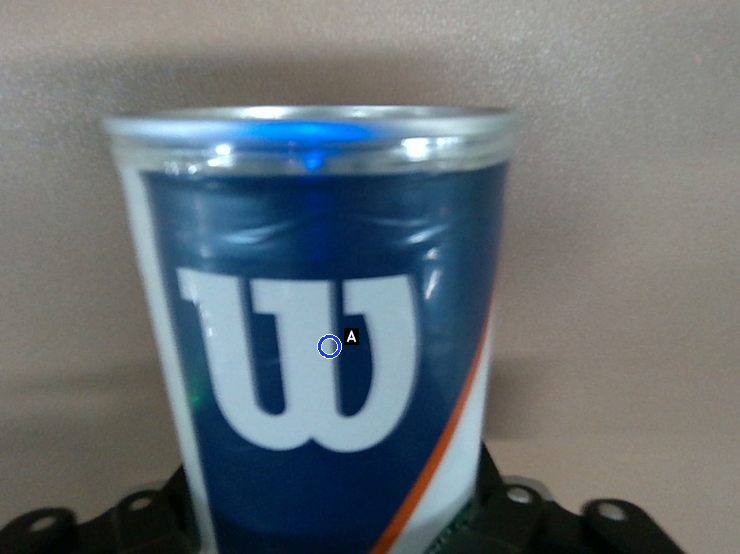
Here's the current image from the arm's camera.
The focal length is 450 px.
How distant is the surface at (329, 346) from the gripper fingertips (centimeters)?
about 7.6 cm
